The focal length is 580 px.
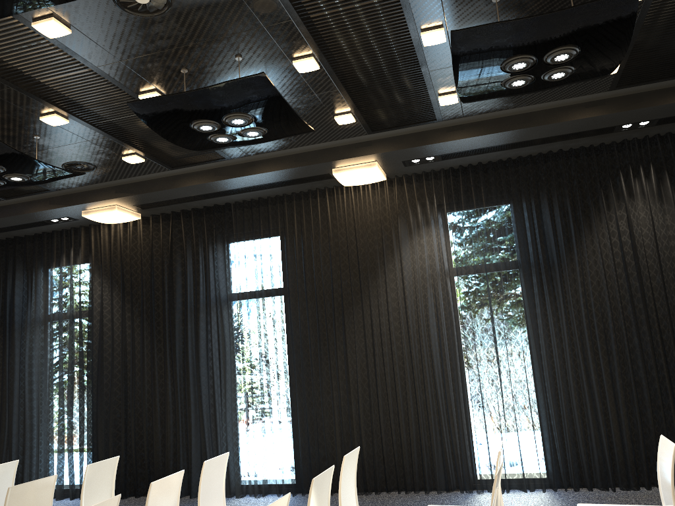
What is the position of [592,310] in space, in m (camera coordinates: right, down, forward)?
(2.58, 0.58, 5.90)

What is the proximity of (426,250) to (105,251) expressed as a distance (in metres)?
4.20

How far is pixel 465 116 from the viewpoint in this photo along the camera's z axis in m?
5.63

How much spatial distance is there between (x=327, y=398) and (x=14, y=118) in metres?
4.14

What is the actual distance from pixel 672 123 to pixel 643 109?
0.67 meters

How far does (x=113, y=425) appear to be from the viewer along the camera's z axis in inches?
282

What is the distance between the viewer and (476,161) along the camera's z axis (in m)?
6.54

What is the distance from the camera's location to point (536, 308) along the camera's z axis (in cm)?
615

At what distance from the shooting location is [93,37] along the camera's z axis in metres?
3.83

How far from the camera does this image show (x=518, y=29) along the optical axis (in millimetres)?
3468

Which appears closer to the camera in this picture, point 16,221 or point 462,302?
point 462,302

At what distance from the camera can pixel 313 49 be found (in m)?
4.20

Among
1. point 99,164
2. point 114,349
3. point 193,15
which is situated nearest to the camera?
point 193,15

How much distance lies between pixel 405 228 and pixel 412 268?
1.52 ft

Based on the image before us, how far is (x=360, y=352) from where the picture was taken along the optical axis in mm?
6515

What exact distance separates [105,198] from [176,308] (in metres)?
1.56

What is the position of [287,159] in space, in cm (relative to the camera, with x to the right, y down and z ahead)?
(-54, -100, 629)

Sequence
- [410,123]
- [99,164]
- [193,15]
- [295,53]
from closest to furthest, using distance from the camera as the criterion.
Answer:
[193,15], [295,53], [410,123], [99,164]

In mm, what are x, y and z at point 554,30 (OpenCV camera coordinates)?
(1289, -1324, 3479)

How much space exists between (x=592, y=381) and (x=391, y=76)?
3577 mm

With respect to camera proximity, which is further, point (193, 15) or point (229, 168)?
point (229, 168)

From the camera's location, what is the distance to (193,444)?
6.86 meters

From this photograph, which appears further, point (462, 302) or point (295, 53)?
point (462, 302)
